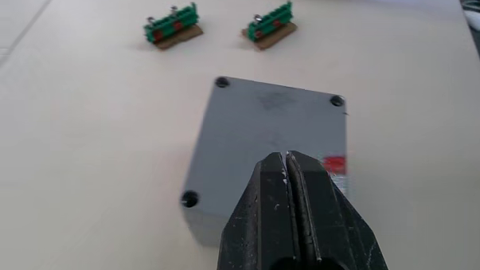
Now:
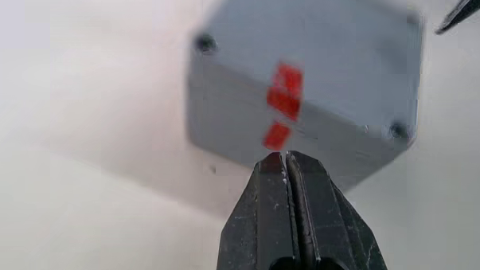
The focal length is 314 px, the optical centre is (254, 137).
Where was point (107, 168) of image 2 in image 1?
[147, 265]
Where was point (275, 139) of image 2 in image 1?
hidden
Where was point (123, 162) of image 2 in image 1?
[157, 256]
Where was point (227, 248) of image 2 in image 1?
on the gripper
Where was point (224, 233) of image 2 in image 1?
on the gripper
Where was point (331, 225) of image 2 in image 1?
on the gripper
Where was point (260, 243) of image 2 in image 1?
on the gripper
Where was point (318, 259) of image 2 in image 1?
on the gripper
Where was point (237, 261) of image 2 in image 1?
on the gripper
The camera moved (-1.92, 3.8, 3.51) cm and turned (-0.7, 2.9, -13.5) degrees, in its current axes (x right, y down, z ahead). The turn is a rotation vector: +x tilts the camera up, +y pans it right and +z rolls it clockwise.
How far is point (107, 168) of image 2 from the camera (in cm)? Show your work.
Match in image 1: (147, 265)
Lens distortion: small
Without the rotation = (147, 265) rotated by (0.7, -2.9, 13.5) degrees = (102, 232)
Disparity in y = 232 − 168 = 64 px
Pixels from centre = 232 − 137 = 95 px
Depth = (focal length × move down − pixels from centre × move ahead) / disparity = (314 × 3.8 − 95 × 3.51) / 64 = (1193.2 − 333.45) / 64 = 859.75 / 64 = 13.4 cm
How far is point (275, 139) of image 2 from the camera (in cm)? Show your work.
Match in image 1: hidden, so can't triangulate
Estimated depth ≈ 11.8 cm
